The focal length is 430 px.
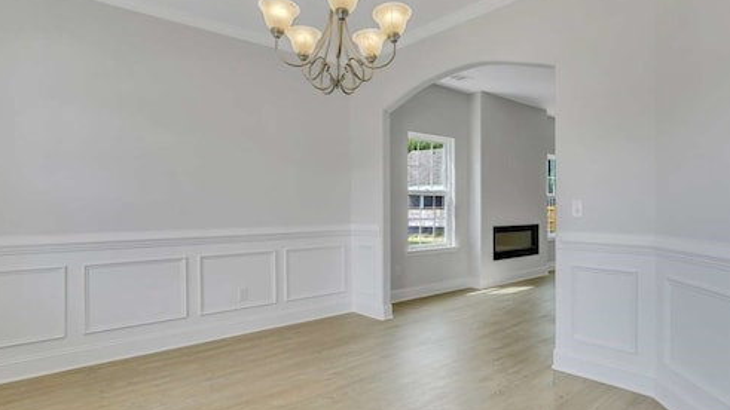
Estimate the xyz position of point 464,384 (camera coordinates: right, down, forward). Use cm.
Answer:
(68, 122, 286)

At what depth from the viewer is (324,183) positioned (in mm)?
4782

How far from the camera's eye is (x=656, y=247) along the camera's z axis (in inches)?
98.9

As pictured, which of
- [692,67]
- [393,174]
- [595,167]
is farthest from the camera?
[393,174]

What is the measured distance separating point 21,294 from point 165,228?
3.43 feet

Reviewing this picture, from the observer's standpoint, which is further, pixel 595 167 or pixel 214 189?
pixel 214 189

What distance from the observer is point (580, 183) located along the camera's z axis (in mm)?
2951

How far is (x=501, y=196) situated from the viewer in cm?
669

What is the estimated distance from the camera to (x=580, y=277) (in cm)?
296

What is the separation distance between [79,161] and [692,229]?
4169mm

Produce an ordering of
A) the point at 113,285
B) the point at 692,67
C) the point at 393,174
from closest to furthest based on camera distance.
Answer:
the point at 692,67
the point at 113,285
the point at 393,174

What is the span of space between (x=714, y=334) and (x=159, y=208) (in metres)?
4.00

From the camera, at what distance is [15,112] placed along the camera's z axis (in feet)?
10.6

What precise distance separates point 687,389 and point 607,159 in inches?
57.0

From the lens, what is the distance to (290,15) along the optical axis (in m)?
2.31

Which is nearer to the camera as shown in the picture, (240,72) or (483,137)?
(240,72)

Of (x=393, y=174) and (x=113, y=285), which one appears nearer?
(x=113, y=285)

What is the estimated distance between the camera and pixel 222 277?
13.6 ft

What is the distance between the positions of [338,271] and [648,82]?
135 inches

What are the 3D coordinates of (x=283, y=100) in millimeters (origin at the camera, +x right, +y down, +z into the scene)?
(-823, -1074, 4507)

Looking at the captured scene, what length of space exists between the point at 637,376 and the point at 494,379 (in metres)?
0.90

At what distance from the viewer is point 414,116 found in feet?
18.8

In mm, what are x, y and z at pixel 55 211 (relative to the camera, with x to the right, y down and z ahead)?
(-2281, 52, 3375)
